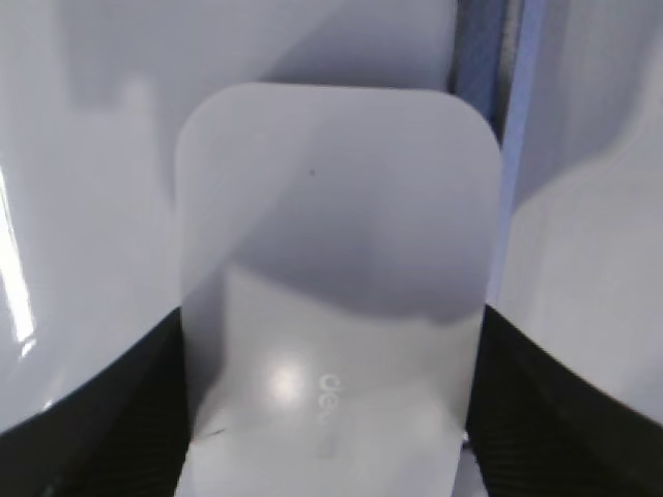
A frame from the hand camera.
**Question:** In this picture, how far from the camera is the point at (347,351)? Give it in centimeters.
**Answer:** 10.3

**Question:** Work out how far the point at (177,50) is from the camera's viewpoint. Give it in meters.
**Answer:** 0.119

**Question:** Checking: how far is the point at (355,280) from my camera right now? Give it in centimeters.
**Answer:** 10.0

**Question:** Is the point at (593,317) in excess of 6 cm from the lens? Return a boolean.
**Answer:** true

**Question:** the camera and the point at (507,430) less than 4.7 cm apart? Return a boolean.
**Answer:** false

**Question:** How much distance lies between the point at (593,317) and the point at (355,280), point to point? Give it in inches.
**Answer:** 3.7

